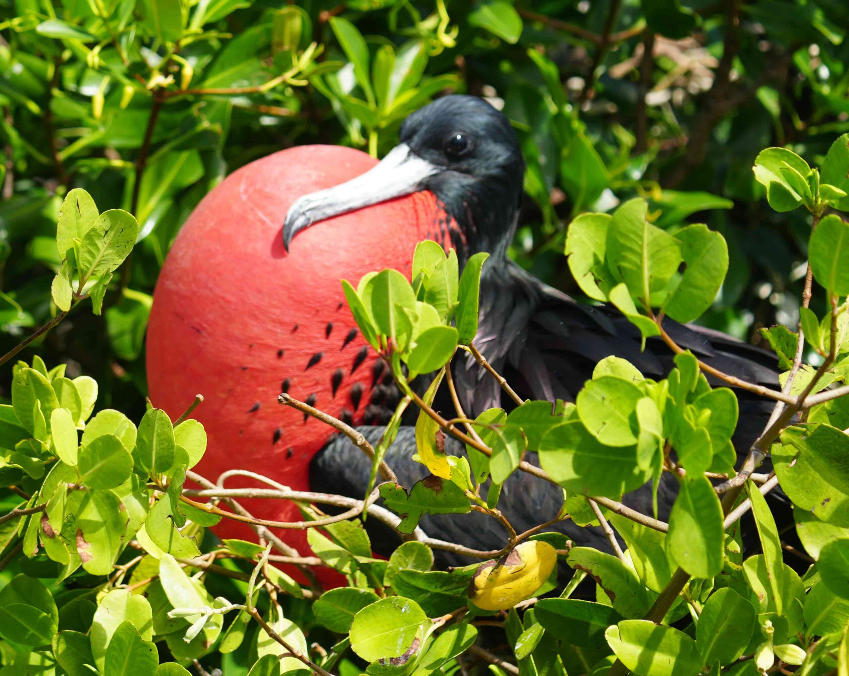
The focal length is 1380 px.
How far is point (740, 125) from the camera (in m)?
1.088
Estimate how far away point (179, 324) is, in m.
0.763
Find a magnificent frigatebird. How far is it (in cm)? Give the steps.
Position in the image: (509, 317)
Opposite edges: (401, 130), (605, 548)
Span in pixels = √((605 - 401)² + (548 - 130)²) = 465 px
Actual span ≈ 28.0 cm
Distance = focal length · actual span / span in pixels = 1380 · 28.0 / 465 = 83.1 cm
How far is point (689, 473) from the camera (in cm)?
48.7
